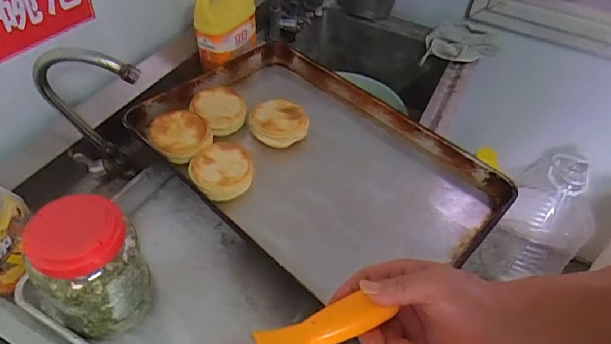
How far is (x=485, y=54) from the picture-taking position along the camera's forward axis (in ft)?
4.197

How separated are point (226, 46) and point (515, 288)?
0.782 metres

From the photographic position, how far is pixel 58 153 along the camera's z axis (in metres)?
0.793

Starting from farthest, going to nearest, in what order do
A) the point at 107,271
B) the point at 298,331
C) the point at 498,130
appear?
the point at 498,130 > the point at 107,271 > the point at 298,331

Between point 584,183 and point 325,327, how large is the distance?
5.117 ft

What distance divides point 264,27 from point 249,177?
0.579m

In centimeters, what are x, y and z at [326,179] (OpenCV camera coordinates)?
(4.0, 1.4, 83.5)

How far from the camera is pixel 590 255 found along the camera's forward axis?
69.29 inches

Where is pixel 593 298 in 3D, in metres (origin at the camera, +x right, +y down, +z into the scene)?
(0.248, 0.109, 0.381)

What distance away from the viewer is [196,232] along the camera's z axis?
2.544 ft

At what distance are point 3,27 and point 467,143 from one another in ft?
4.345

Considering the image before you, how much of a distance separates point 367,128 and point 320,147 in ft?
0.365

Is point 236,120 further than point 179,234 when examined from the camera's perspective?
Yes

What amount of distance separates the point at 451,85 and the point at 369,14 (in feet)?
1.281

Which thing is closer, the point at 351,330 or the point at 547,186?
the point at 351,330

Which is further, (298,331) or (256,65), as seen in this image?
(256,65)

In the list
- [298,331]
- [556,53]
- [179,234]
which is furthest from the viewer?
[556,53]

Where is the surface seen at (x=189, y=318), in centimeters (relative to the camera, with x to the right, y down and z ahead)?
(-17.6, 22.3, 67.2)

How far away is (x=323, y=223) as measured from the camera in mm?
743

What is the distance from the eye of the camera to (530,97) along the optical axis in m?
1.428

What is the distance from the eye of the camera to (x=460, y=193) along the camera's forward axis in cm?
83.2

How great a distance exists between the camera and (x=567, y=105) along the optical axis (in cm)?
148.0

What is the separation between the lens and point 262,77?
1.040 m
